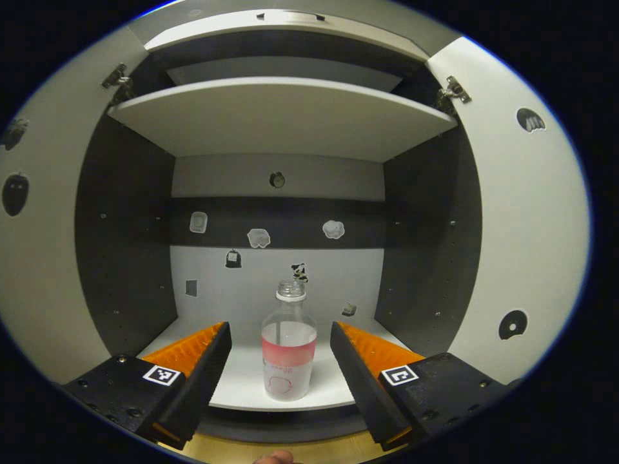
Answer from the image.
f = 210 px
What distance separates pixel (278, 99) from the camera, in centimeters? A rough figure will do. It's 20 centimeters away.
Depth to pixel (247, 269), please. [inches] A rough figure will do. Somewhere near 16 inches.
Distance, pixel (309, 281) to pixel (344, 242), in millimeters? About 116 millimeters, straight-line.
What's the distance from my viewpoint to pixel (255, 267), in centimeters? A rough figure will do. The depth is 40 centimeters.
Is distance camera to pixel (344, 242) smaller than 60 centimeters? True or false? True
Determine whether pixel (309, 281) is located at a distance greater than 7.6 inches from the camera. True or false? True
